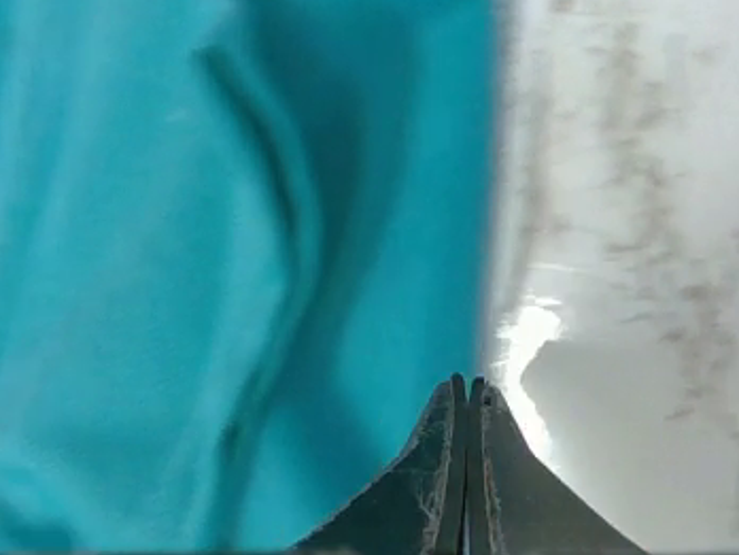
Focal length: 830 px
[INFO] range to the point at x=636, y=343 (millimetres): 154
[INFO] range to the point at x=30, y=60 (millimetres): 224
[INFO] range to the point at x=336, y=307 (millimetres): 186
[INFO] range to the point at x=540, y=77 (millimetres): 162
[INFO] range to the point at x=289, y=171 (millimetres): 183
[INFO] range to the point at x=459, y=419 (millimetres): 124
